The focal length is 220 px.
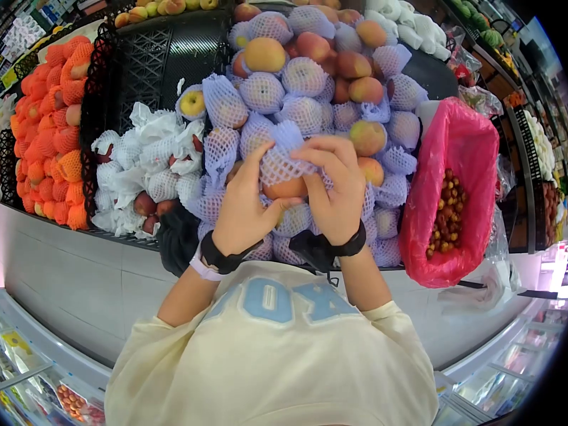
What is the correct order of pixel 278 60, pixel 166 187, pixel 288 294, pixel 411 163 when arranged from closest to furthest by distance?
pixel 288 294
pixel 278 60
pixel 411 163
pixel 166 187

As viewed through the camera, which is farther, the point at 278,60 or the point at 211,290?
the point at 278,60

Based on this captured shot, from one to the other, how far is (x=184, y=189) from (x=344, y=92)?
42.1cm

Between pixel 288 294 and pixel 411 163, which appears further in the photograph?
pixel 411 163

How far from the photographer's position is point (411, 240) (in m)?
0.412

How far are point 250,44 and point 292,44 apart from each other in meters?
0.103

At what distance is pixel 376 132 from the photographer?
39.2 centimetres

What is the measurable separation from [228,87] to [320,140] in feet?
0.724

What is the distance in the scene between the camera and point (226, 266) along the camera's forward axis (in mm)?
270

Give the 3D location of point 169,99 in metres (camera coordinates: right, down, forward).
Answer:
(-0.287, -0.292, 0.448)

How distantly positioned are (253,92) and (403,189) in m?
0.335

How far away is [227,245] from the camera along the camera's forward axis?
0.843 ft

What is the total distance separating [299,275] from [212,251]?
0.505 ft

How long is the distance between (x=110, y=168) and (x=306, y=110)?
1.621ft

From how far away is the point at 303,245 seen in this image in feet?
0.897

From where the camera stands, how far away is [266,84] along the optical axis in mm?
340

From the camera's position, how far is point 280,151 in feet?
0.802

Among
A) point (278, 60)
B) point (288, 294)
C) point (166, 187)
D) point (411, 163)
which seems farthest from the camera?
point (166, 187)

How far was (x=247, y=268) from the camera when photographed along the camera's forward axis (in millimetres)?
352

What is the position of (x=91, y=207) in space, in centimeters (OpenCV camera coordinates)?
(-52.9, -0.8, 42.8)

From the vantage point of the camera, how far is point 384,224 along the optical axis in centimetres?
45.5

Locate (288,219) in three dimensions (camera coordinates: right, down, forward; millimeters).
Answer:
(8, 12, 407)
